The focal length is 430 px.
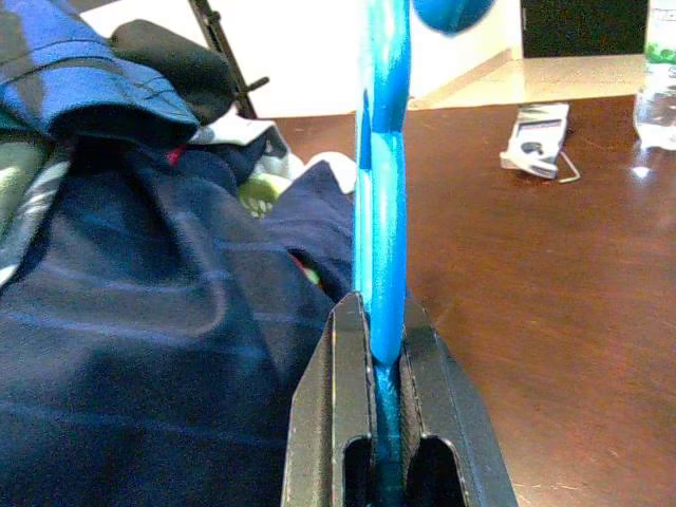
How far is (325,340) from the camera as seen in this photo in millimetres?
83

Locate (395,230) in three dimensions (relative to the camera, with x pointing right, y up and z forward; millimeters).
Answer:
(9, 3, 69)

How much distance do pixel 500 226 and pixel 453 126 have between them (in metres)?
0.223

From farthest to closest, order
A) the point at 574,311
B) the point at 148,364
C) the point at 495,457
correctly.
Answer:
the point at 574,311 → the point at 148,364 → the point at 495,457

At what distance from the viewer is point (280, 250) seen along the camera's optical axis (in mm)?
155

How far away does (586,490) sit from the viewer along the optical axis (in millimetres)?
198

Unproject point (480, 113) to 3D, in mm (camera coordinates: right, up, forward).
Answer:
(175, 173, 546)

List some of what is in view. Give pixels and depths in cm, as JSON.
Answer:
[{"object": "blue bar", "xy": [380, 210], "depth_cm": 7.0}]

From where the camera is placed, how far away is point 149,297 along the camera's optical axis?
0.128 m

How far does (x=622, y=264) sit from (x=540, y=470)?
16.3 centimetres

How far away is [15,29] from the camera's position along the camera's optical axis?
0.149 metres

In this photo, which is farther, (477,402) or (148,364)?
(148,364)

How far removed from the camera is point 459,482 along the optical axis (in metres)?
0.061

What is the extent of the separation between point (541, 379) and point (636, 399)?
0.045 m

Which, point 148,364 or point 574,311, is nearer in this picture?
point 148,364

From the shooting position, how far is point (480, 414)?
0.070m

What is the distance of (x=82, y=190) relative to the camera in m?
0.150
